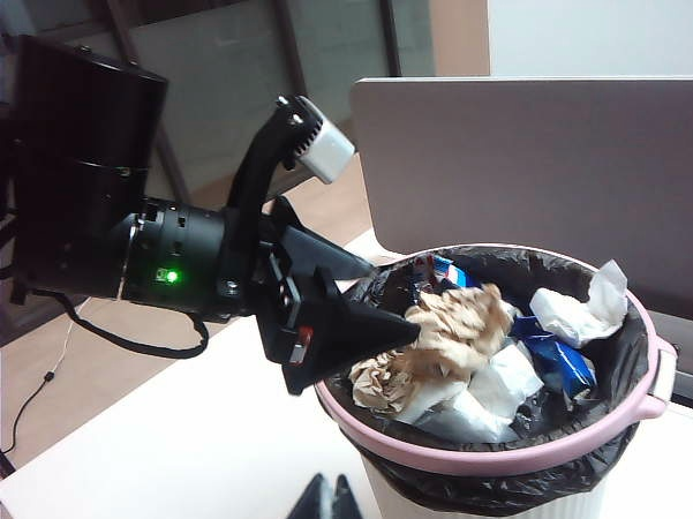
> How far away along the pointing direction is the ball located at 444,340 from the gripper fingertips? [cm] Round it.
21 cm.
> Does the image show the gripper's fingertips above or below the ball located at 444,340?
Below.
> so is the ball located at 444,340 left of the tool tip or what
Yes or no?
No.
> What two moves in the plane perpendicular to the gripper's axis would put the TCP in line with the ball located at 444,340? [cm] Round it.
5 cm right and 13 cm down.
